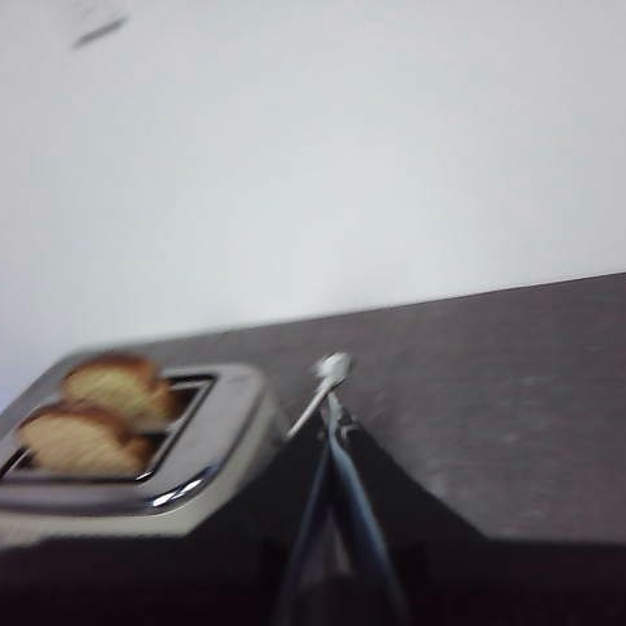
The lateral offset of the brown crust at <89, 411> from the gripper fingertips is 18 centimeters left.
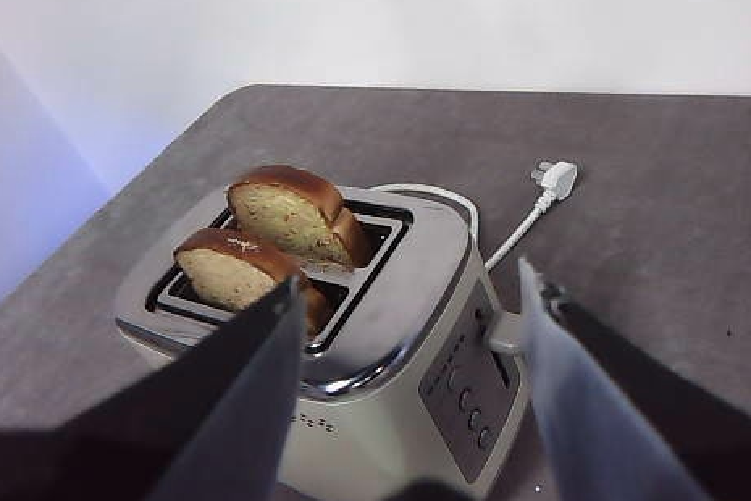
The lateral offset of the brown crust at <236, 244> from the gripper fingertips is 11 centimeters left.
